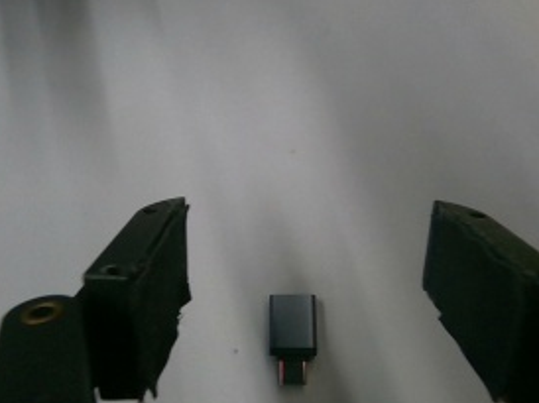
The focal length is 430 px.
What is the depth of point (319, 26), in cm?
18.6
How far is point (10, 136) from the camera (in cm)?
17.7
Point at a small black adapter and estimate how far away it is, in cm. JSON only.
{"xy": [292, 329], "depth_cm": 13.1}
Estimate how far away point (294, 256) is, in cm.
14.8
